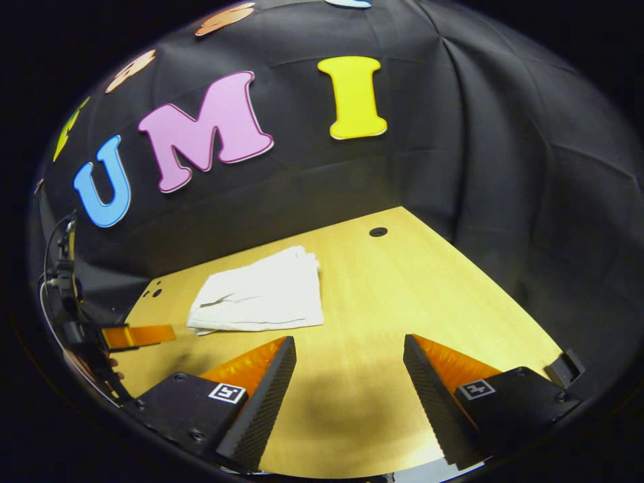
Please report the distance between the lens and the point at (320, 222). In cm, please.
65.8 cm
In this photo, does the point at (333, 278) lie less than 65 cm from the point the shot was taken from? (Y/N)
Y
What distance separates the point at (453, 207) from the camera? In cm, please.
55.2 cm
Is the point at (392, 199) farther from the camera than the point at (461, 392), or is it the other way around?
the point at (392, 199)
